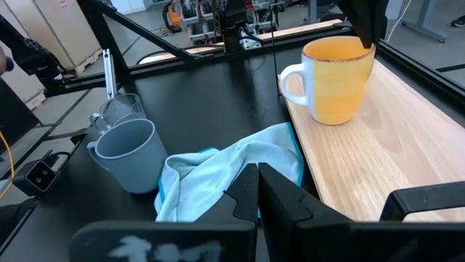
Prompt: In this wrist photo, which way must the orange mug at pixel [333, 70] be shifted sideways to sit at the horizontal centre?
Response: left

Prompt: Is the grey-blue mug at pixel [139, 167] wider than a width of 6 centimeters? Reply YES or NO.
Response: YES

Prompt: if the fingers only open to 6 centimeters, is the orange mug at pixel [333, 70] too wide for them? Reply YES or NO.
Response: YES

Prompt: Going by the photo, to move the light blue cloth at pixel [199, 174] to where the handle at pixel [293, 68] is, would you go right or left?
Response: right

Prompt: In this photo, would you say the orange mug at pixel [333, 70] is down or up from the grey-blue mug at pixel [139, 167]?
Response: up

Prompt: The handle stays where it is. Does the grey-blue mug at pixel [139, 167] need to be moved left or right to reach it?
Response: right

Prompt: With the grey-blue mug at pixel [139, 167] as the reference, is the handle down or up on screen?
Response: up

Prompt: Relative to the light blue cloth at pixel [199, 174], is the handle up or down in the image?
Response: up

